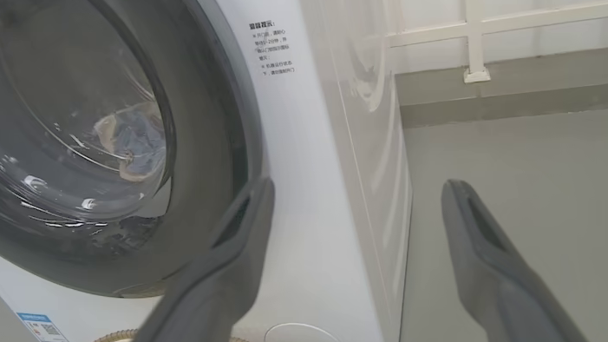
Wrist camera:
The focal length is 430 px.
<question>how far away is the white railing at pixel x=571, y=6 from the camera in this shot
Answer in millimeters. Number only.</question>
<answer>1099</answer>
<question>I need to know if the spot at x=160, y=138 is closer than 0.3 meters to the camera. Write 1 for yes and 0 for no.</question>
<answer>0</answer>
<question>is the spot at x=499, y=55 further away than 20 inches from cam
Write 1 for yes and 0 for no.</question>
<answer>1</answer>
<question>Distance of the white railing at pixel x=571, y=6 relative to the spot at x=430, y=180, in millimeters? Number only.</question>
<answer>666</answer>
